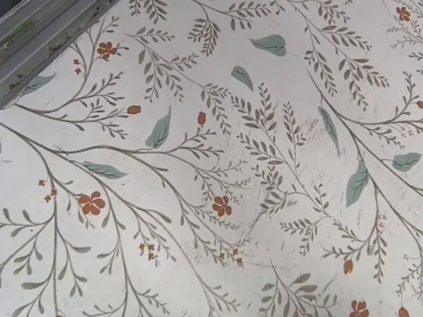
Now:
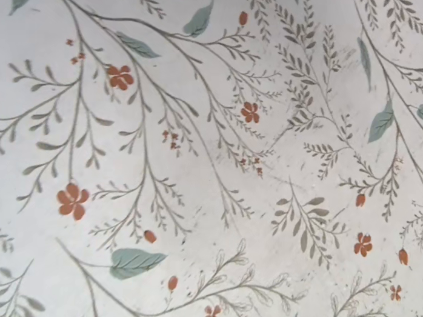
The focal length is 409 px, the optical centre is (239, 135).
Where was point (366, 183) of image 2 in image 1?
[352, 248]
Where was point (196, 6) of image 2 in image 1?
[154, 119]
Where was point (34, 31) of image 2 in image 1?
[8, 181]
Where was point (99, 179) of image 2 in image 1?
[83, 305]
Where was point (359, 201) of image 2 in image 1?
[347, 268]
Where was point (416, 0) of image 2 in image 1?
[371, 55]
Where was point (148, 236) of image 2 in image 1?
out of view
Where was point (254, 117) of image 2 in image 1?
[226, 210]
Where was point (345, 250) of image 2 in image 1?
out of view
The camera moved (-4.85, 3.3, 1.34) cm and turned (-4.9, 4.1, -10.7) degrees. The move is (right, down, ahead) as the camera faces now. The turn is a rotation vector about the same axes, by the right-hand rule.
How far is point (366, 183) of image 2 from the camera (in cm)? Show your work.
In image 1: (352, 248)
Lens distortion: small, but non-square pixels can throw off triangulation
Depth ~ 31.6 cm
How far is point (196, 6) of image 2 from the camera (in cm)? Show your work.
In image 1: (154, 119)
Lens distortion: small, but non-square pixels can throw off triangulation
Depth ~ 28.1 cm
